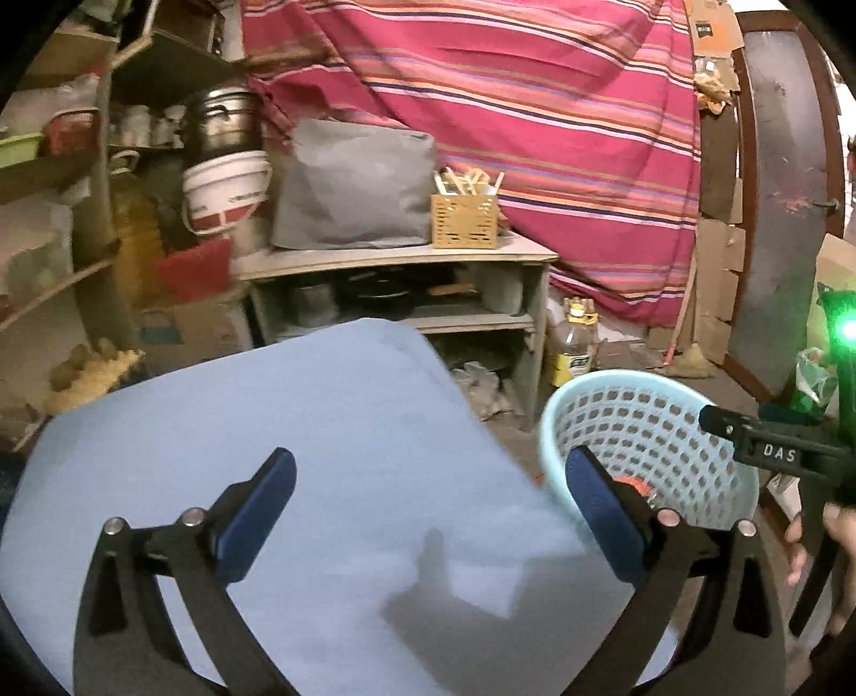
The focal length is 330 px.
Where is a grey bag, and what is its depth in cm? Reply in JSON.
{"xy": [358, 187], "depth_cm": 73.3}
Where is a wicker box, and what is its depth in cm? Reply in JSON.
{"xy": [461, 221], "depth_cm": 73.1}
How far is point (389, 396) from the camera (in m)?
0.369
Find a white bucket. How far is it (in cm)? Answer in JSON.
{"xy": [224, 189], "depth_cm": 74.6}
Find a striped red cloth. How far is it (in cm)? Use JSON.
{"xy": [572, 97], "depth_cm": 84.3}
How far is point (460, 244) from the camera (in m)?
0.757
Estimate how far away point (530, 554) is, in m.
0.194
